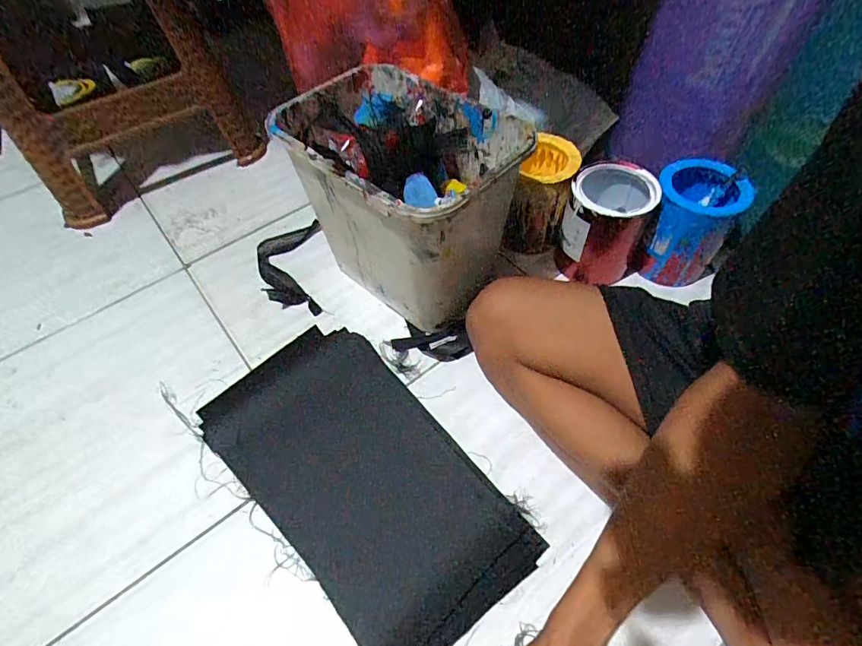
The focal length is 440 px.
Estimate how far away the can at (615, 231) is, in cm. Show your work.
Edge pixels: (630, 162), (574, 281)
Real size: about 18.7 cm
Size in the image = sqrt((630 - 574)^2 + (281 - 162)^2) = 132 px
Distance from the camera = focal length * real size / size in the image = 440 * 18.7 / 132 = 62.3 cm
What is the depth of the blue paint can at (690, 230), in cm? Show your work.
Edge pixels: (711, 159), (685, 286)
Real size: about 18.2 cm
Size in the image = sqrt((711 - 685)^2 + (286 - 159)^2) = 130 px
Distance from the camera = focal length * real size / size in the image = 440 * 18.2 / 130 = 61.6 cm
